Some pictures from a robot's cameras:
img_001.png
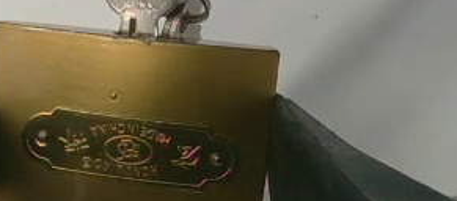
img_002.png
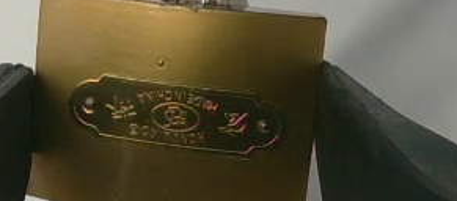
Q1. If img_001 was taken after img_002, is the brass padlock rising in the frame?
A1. no

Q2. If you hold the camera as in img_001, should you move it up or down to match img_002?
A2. down

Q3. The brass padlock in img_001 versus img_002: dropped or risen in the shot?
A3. dropped

